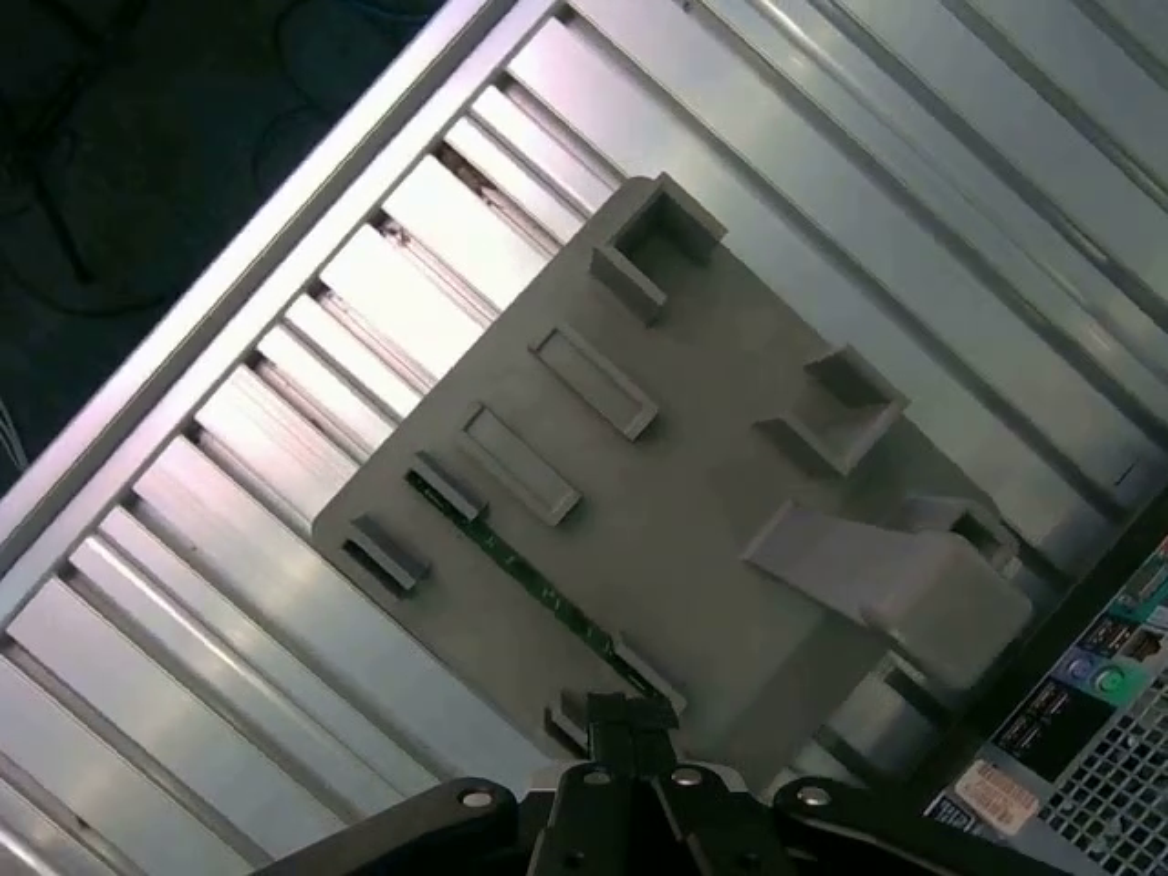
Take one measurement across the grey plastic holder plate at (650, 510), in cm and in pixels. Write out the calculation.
Real span ≈ 21.5 cm
Opposite edges: (475, 346), (851, 689)
Span in the image = √((851 − 475)² + (689 − 346)²) = 509 px
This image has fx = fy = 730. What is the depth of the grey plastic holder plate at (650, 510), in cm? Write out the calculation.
Distance from the camera = focal length × real span / span in the image = 730 × 21.5 / 509 = 30.8 cm
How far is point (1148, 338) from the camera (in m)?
0.313
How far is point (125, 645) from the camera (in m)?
0.303
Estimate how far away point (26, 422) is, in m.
1.129
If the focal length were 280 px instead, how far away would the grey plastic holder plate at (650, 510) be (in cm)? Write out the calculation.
Distance from the camera = focal length × real span / span in the image = 280 × 21.5 / 509 = 11.8 cm
